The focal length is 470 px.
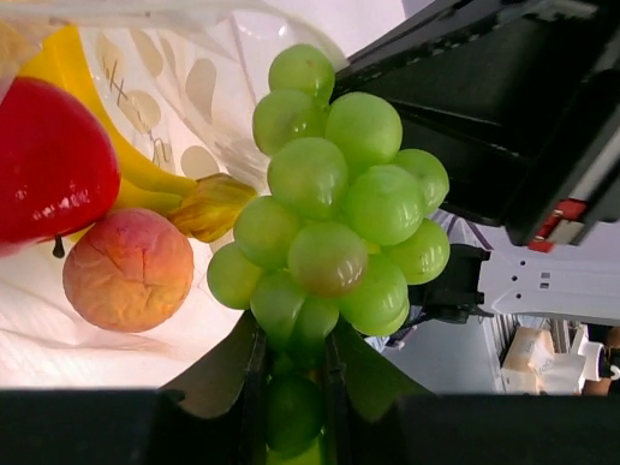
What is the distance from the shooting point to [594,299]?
430mm

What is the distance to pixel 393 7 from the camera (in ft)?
2.116

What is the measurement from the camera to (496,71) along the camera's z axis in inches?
4.98

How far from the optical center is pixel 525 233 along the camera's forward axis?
0.442ft

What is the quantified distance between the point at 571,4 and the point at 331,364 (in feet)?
0.322

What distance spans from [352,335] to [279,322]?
1.7 centimetres

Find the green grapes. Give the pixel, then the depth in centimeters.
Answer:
(334, 218), 11.6 centimeters

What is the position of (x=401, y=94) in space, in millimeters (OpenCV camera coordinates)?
(27, -40, 137)

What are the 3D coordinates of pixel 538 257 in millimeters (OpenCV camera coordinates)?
(232, 26, 475)

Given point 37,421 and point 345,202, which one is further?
point 345,202

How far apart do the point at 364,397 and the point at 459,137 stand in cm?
9.7

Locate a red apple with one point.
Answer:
(22, 170)

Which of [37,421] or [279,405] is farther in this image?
[279,405]

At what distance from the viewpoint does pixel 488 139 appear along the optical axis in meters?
0.141

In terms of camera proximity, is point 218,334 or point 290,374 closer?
point 290,374

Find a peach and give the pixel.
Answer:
(130,268)

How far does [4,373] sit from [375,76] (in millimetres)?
298

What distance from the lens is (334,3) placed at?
54.5 cm

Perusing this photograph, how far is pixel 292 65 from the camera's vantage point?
13.3 cm

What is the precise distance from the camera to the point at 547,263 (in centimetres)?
46.8
